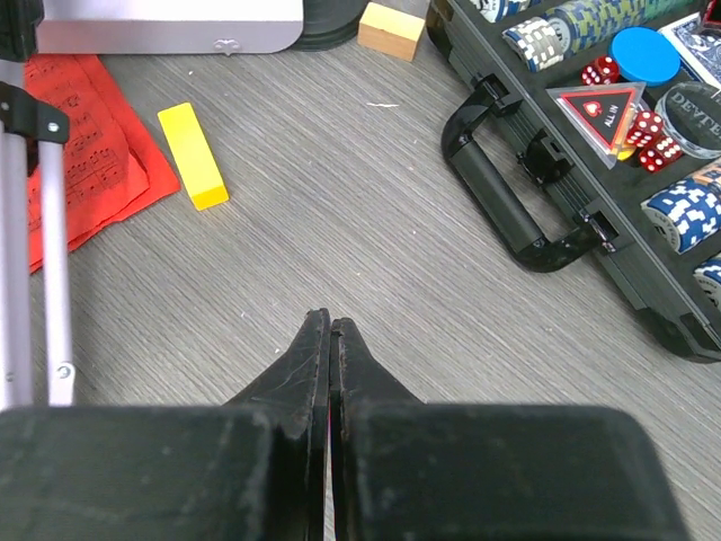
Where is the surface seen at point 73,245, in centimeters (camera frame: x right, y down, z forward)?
(-20.3, -1.8, 33.5)

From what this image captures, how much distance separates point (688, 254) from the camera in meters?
0.313

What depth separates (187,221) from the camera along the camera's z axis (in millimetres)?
350

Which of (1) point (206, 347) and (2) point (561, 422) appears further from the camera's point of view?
(1) point (206, 347)

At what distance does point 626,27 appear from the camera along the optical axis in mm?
367

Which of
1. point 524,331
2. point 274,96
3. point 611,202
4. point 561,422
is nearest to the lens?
point 561,422

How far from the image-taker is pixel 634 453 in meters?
0.033

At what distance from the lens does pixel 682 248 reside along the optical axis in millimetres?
308

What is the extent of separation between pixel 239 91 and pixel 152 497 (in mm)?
403

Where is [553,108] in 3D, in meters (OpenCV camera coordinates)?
(0.132, -0.111, 0.338)

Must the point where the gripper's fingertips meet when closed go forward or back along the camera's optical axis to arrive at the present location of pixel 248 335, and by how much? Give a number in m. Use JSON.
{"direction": "forward", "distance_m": 0.178}

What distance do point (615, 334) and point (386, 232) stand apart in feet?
0.581

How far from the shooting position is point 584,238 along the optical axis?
32.3cm

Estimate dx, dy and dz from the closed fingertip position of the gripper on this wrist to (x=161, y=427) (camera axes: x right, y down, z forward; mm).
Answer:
(-4, -7, -117)

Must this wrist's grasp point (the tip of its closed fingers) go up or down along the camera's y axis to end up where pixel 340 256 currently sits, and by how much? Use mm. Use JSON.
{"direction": "up", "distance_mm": 27}

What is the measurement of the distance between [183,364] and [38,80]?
262 mm

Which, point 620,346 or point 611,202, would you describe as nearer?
point 611,202

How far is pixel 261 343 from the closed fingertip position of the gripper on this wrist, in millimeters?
189

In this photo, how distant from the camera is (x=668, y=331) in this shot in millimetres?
322

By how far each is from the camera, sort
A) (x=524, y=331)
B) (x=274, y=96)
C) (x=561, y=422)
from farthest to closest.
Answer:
(x=274, y=96) > (x=524, y=331) > (x=561, y=422)

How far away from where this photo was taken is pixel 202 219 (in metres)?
0.352

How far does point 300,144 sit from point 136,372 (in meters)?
0.204

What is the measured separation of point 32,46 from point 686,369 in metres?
0.460

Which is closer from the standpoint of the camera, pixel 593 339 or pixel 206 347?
pixel 206 347

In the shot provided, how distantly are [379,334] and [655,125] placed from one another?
0.231 m

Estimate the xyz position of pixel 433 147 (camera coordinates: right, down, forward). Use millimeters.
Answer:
(57, -98, 388)

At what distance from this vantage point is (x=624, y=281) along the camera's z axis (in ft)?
1.102
